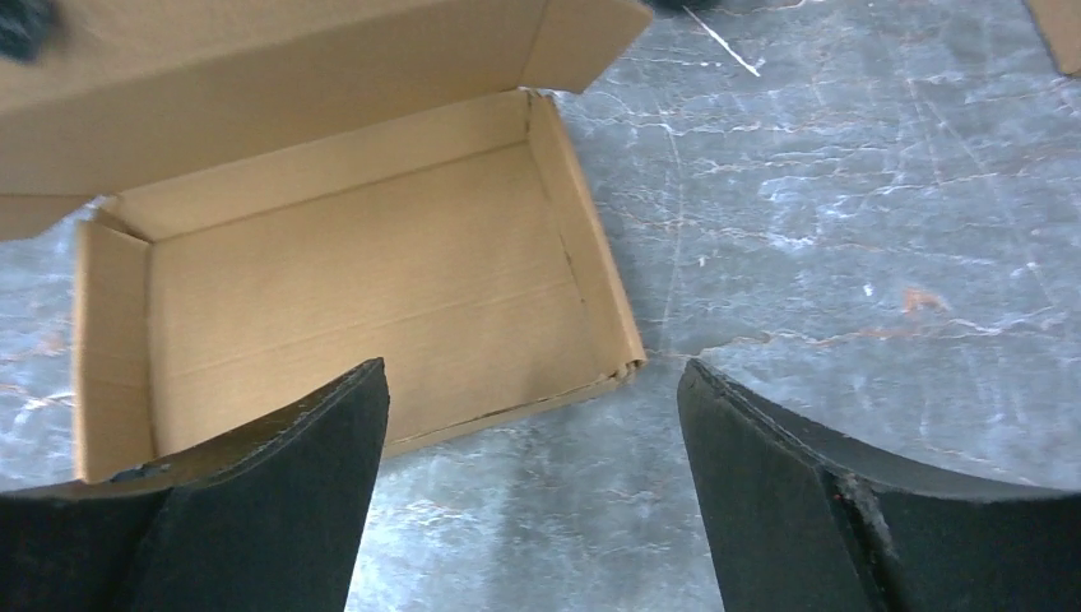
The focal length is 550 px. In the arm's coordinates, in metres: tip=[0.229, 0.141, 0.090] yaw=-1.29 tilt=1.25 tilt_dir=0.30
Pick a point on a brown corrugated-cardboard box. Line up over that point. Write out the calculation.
Brown corrugated-cardboard box: at (343, 222)
Spot straight below the gripper: (542, 418)
Error right in the picture ≈ -0.092 m
Error up in the picture ≈ 0.089 m
Picture right, in the arm's axes = (cos(yaw), sin(yaw)) = (cos(-1.29), sin(-1.29)) = (0.277, -0.961)
Picture up, in the arm's axes = (-sin(yaw), cos(yaw)) = (0.961, 0.277)
Move = error right * picture right + error up * picture up = -0.092 * (0.277, -0.961) + 0.089 * (0.961, 0.277) = (0.060, 0.113) m
New position = tip + move = (0.229, 0.141) + (0.060, 0.113) = (0.289, 0.254) m
Length of the move = sqrt(0.060^2 + 0.113^2) = 0.128 m
Lined up to begin with (within 0.02 m)? 0.128 >= 0.02, so no
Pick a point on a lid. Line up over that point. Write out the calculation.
Lid: at (170, 88)
Spot straight below the gripper: (542, 418)
Error right in the picture ≈ -0.099 m
Error up in the picture ≈ 0.072 m
Picture right, in the arm's axes = (cos(yaw), sin(yaw)) = (cos(-1.29), sin(-1.29)) = (0.277, -0.961)
Picture up, in the arm's axes = (-sin(yaw), cos(yaw)) = (0.961, 0.277)
Move = error right * picture right + error up * picture up = -0.099 * (0.277, -0.961) + 0.072 * (0.961, 0.277) = (0.042, 0.115) m
New position = tip + move = (0.229, 0.141) + (0.042, 0.115) = (0.271, 0.256) m
Length of the move = sqrt(0.042^2 + 0.115^2) = 0.122 m
Lined up to begin with (within 0.02 m)? 0.122 >= 0.02, so no
